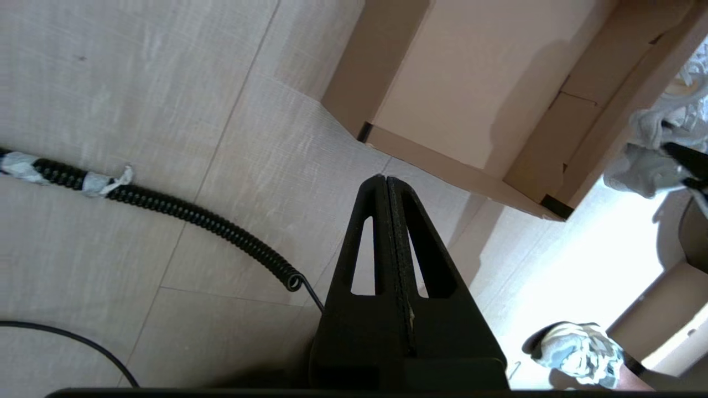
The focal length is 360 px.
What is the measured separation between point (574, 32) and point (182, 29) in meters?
0.46

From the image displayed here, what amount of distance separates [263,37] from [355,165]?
17.6cm

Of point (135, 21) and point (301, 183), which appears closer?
point (135, 21)

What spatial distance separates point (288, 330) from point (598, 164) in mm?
482

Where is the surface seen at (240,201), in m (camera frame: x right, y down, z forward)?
(-0.131, -0.003, 0.420)

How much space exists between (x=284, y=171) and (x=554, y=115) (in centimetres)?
37.5

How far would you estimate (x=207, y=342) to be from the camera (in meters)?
0.51

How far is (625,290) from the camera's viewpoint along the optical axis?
0.93 m

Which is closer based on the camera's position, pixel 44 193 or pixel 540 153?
pixel 44 193

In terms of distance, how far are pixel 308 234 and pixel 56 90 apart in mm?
295

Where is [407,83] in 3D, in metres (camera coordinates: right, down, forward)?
(0.061, -0.136, 0.406)

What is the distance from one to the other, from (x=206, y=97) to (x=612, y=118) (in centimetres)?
46.1

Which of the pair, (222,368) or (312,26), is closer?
(312,26)

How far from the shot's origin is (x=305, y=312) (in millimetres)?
554

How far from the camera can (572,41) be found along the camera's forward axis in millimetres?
462

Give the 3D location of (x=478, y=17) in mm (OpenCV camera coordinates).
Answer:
(140, -210, 402)

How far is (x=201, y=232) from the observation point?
42.0 centimetres

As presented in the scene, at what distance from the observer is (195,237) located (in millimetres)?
421

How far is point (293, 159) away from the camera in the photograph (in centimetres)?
41.6

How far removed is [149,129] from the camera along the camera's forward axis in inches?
13.78

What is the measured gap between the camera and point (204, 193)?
1.311ft
